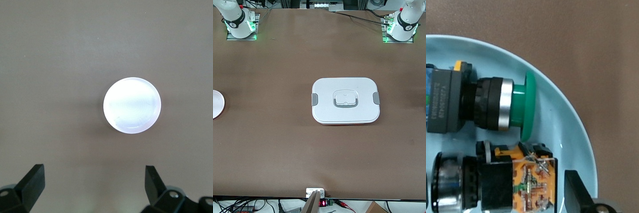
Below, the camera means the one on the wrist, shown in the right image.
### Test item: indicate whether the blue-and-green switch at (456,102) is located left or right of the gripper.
Left.

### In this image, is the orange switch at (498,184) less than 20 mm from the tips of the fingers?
No.

